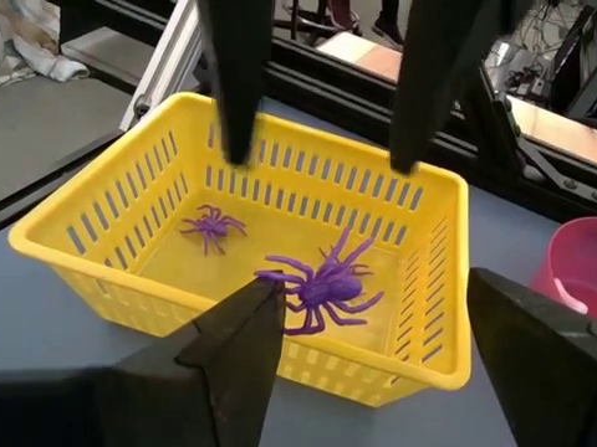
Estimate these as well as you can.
Where's the yellow basket @ <91, 224> relative to the claw, left or right? Tell me briefly.
Answer:
I'm going with left.
How far must you still advance to be level with the yellow basket @ <91, 224> (millimetres)? Tell me briefly.
Answer:
I'd say 53 millimeters.
